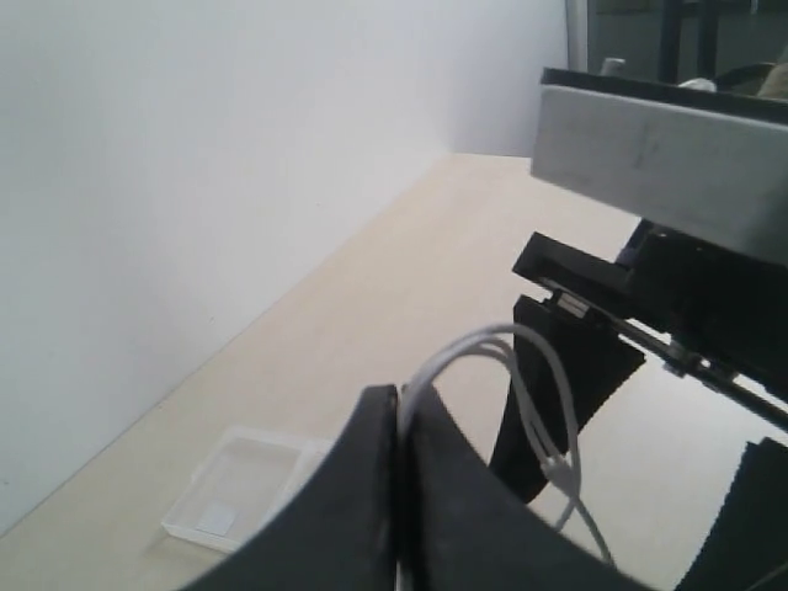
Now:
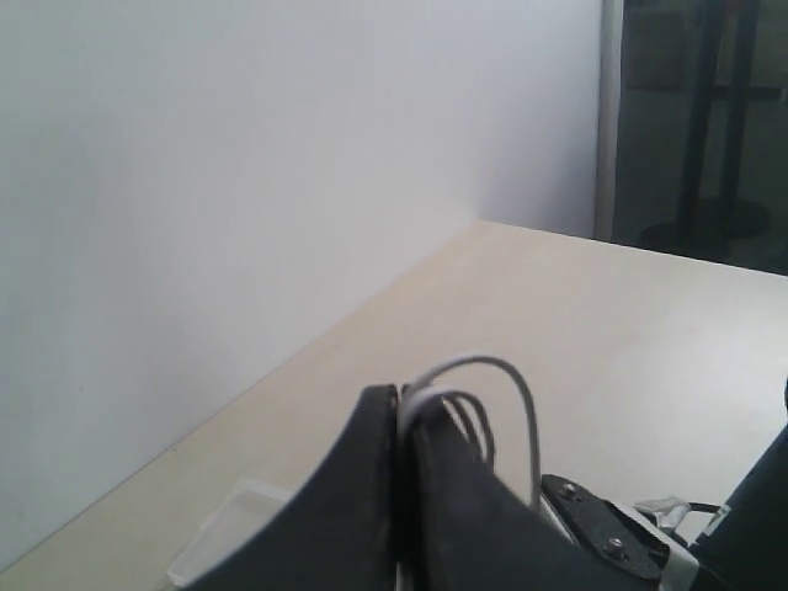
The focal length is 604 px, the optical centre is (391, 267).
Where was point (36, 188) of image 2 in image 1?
out of view
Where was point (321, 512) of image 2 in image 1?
on the gripper
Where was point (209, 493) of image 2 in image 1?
[199, 444]
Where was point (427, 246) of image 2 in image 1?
[401, 184]
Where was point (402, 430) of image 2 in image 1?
on the gripper
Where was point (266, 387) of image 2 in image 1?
[248, 337]
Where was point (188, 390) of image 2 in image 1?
[167, 347]
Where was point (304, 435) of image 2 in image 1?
[290, 379]
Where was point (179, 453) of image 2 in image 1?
[164, 410]
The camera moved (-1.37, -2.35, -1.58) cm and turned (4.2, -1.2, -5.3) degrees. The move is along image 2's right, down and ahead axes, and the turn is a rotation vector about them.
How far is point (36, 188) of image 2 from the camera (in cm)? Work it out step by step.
In image 1: out of view, so can't triangulate
Depth ≈ 50.1 cm
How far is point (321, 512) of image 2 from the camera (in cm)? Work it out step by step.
In image 1: it moves with the camera, so can't triangulate
Depth ≈ 7.4 cm
